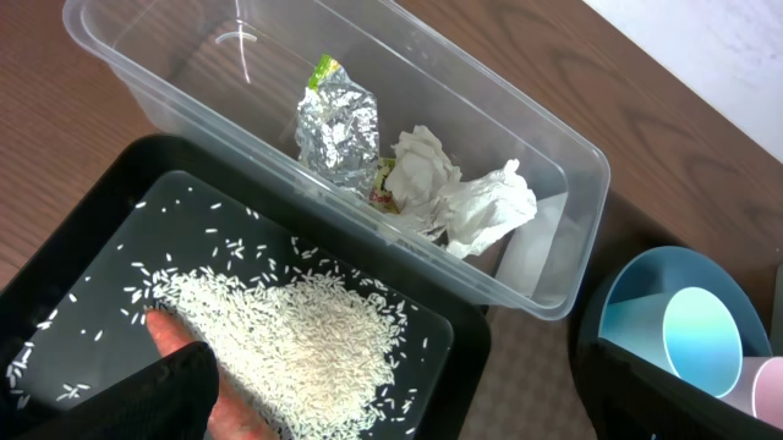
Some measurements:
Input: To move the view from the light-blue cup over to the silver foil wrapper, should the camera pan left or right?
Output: left
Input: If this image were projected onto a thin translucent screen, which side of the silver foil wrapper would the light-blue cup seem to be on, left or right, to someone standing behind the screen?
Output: left
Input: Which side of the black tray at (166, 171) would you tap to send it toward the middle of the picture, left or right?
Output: left
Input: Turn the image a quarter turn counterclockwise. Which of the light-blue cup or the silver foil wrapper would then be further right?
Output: the light-blue cup
